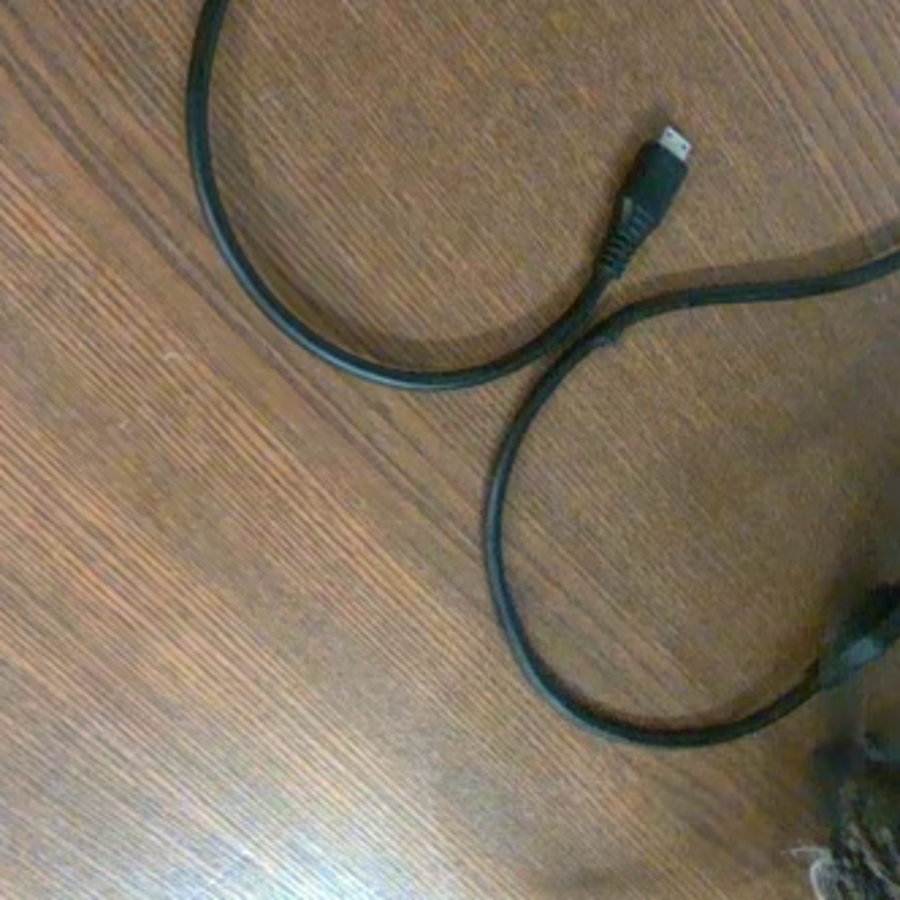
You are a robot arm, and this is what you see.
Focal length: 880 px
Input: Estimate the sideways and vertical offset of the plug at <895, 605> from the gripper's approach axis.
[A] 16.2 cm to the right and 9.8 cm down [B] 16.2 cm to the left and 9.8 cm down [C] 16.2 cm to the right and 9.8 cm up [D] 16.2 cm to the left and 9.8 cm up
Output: [A] 16.2 cm to the right and 9.8 cm down
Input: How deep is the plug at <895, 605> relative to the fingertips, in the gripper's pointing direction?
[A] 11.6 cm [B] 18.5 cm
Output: [B] 18.5 cm
